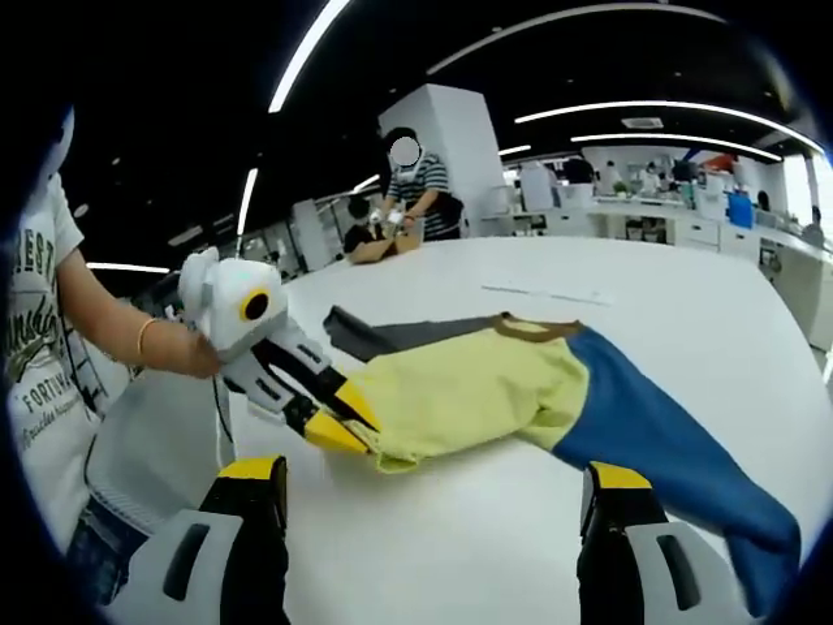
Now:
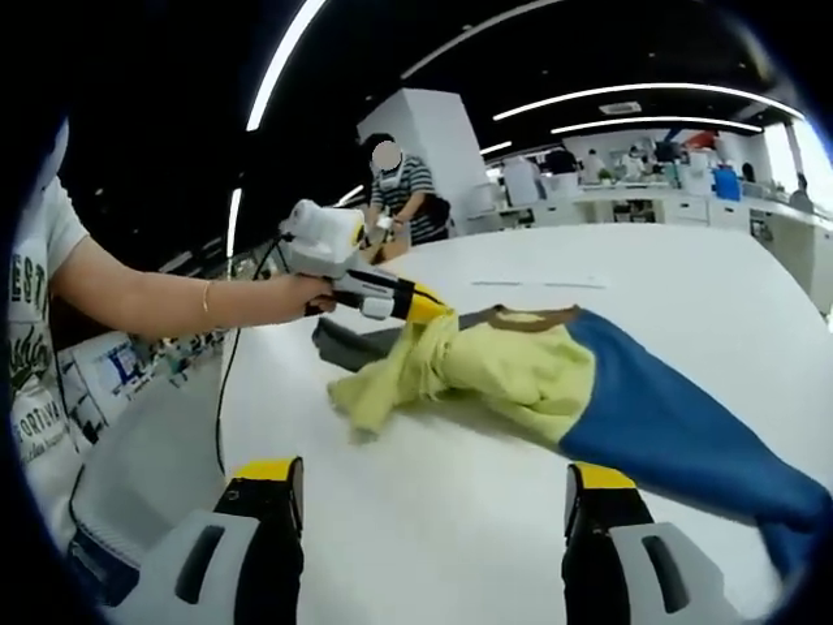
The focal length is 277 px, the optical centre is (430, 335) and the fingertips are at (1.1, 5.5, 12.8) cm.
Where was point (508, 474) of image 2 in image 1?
[505, 476]
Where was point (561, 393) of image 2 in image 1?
[557, 405]
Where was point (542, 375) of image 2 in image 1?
[541, 386]
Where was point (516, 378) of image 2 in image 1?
[517, 386]
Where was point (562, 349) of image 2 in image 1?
[562, 362]
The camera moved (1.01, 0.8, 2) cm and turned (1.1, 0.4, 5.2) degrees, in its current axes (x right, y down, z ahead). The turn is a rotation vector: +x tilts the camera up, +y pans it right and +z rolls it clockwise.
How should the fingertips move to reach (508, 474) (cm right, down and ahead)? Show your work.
In image 1: (505, 476)
Lens distortion: too large to triangulate
Estimated depth ≈ 17.5 cm
Right of the camera ≈ 5.5 cm
Down from the camera ≈ 9.9 cm
From the fingertips = (right, down, depth) − fingertips = (5.5, 9.9, 17.5) − (1.1, 5.5, 12.8) = (4.4, 4.4, 4.7) cm
Between the fingers? no
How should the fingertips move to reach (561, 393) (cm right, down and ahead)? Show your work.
In image 1: (557, 405)
Lens distortion: small
Corrected for the turn = (557, 405) rotated by (-1.1, -0.4, -5.2) degrees = (561, 399)
Shift in y = 399 − 393 = 6 px, too small to triangulate
Estimated depth ≈ 20.9 cm
Right of the camera ≈ 10.9 cm
Down from the camera ≈ 4.8 cm
From the fingertips = (right, down, depth) − fingertips = (10.9, 4.8, 20.9) − (1.1, 5.5, 12.8) = (9.8, -0.7, 8.1) cm
Between the fingers? no
